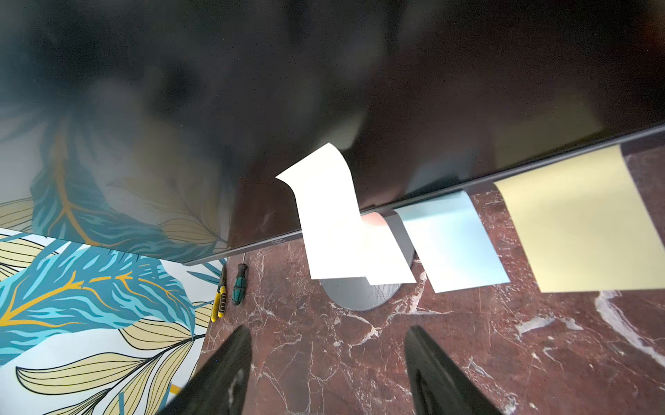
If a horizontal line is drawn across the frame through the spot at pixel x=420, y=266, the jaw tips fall below it.
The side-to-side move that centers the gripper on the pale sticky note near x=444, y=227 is 9 centimeters to the right.
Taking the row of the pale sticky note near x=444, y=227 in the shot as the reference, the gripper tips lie below it.
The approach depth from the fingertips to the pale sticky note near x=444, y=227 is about 8 centimeters.
